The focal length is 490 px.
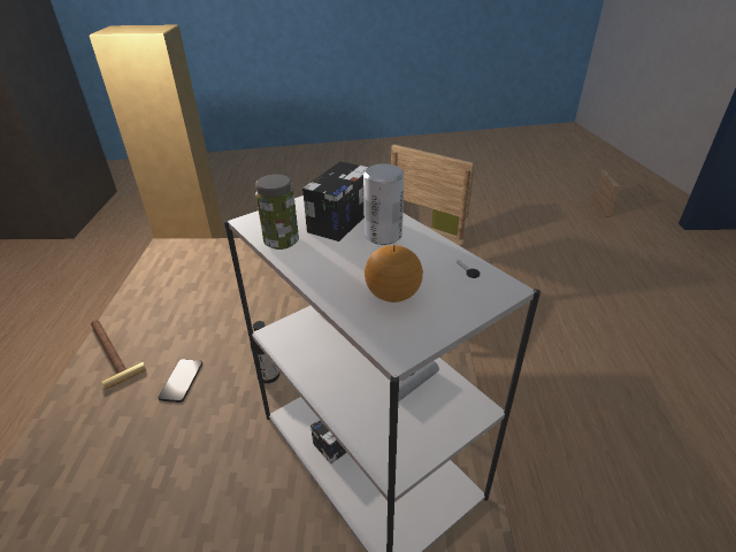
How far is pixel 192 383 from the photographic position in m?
1.346

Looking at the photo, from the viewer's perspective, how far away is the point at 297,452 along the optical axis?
115.7 centimetres

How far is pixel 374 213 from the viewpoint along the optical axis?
800 millimetres

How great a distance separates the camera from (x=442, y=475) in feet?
3.627

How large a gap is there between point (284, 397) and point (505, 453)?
1080mm

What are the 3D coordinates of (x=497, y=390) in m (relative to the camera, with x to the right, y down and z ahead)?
(0.585, 0.518, 2.213)

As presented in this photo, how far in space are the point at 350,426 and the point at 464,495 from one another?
14.62 inches

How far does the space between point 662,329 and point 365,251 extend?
90.76 inches

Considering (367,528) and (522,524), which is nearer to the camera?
(367,528)

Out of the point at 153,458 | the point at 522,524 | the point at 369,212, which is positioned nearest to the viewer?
the point at 369,212

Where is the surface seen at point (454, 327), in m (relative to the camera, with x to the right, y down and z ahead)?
(0.119, 0.070, 0.668)

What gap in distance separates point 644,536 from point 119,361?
5.944 ft

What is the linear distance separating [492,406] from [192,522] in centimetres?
68.0

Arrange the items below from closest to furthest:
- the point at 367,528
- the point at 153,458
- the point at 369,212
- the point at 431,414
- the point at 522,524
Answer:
the point at 369,212, the point at 431,414, the point at 367,528, the point at 153,458, the point at 522,524

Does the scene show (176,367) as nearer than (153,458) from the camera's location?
No

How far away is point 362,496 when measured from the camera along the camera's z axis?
1.069 m

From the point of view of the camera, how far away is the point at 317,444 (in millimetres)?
1146

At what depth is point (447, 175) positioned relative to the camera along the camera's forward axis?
2.247 m

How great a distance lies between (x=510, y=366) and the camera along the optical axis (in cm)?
233.0

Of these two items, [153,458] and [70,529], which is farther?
[153,458]

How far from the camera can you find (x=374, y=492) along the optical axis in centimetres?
107.5

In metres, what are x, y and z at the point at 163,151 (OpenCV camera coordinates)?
(-0.952, -0.582, 2.280)

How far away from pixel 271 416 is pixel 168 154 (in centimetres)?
156.0
